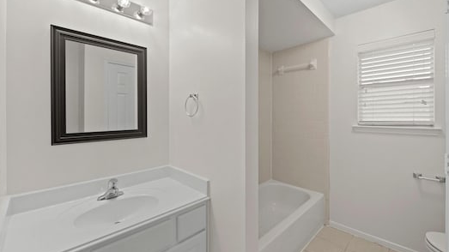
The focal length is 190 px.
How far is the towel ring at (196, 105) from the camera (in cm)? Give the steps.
Edges: (191, 93), (191, 117)
Actual size ≈ 18.7 cm
Size in pixels = 117 - 93 = 24 px
Distance = focal length * actual size / size in pixels = 190 * 18.7 / 24 = 148.0 cm
